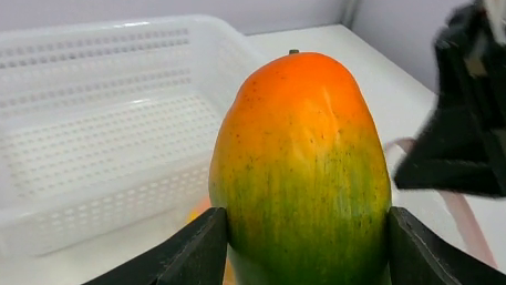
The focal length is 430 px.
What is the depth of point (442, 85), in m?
0.23
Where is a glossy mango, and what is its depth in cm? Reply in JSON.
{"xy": [300, 207], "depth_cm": 13.0}
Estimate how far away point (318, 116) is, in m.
0.13
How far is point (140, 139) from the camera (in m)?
0.54
